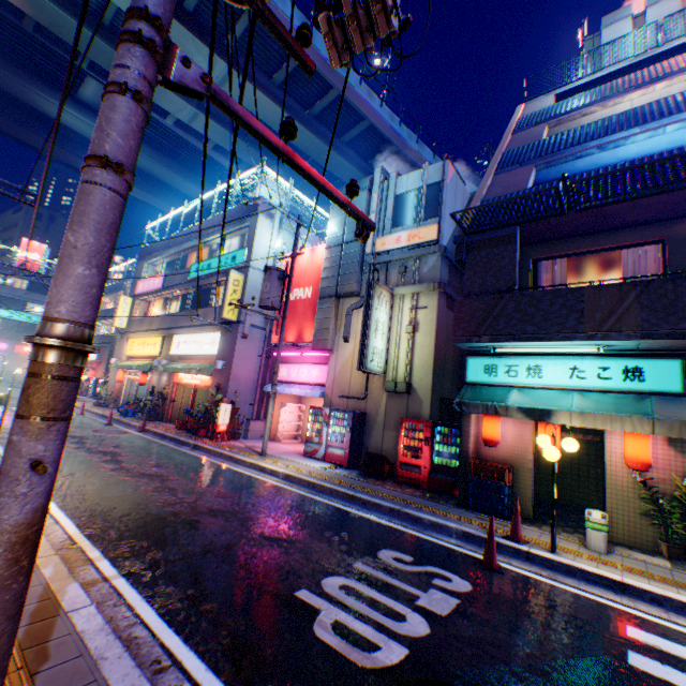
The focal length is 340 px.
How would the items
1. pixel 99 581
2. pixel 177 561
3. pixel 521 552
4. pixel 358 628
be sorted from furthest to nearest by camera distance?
pixel 521 552 → pixel 177 561 → pixel 99 581 → pixel 358 628

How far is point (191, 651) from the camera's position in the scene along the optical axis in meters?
3.27

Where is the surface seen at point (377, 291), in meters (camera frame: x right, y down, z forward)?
(1.32, -1.96, 12.96)

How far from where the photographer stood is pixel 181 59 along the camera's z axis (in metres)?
2.08

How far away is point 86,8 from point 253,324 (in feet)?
49.6

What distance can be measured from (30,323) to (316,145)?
49039 mm

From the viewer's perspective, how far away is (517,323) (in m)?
8.16

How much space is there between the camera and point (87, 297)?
1.64 m

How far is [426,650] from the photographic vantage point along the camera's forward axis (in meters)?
3.68

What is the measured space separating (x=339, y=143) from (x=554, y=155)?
2327 cm

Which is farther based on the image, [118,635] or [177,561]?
[177,561]

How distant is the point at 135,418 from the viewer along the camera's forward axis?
66.7ft

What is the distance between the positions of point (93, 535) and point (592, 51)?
75.2ft

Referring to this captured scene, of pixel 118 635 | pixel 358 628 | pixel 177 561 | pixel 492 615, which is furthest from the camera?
pixel 177 561

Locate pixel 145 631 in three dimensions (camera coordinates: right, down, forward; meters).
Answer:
(-1.98, 2.89, 3.43)

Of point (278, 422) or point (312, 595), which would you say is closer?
point (312, 595)

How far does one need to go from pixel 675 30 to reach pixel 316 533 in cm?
2095

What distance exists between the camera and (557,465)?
1113cm

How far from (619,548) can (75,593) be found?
932 cm

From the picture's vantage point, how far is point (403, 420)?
11.6m

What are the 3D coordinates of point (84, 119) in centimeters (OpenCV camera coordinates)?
(-2312, -1996, 3064)

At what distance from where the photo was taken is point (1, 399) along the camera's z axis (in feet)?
21.5

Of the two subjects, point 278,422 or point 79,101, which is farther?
point 79,101
